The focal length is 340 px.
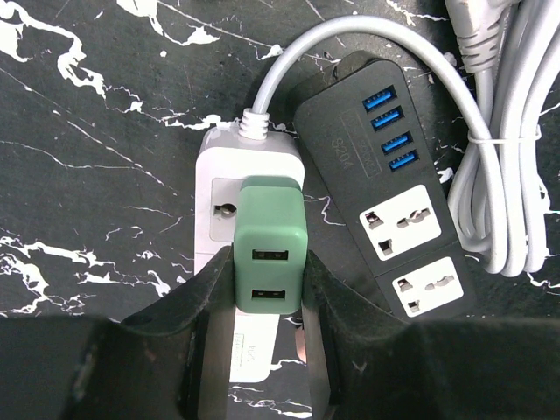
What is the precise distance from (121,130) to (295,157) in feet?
0.29

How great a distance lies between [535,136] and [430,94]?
1.95 inches

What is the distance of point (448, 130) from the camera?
179 millimetres

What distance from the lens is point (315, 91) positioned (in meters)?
0.14

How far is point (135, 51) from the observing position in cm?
15.3

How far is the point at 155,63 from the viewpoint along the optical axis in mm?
156

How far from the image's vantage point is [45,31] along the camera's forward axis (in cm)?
14.7

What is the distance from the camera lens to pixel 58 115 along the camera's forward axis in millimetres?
165

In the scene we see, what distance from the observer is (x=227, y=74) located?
16.0 cm

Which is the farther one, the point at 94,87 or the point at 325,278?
the point at 94,87

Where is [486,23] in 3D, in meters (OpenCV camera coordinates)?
(0.085, -0.075, 0.135)

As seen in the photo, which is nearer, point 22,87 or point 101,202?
point 22,87

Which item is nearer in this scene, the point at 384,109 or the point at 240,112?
the point at 384,109

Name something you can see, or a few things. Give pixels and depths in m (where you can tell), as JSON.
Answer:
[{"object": "black power strip", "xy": [395, 201], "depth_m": 0.163}, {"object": "green two-port USB charger plug", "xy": [269, 250], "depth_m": 0.123}, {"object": "bundled white cable", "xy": [503, 130]}, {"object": "white power strip", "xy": [229, 184], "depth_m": 0.153}]

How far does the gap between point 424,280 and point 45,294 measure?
0.23 m

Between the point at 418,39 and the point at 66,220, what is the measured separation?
20.3cm

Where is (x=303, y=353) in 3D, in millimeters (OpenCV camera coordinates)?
(19, 93, 224)

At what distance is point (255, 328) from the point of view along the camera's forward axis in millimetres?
199
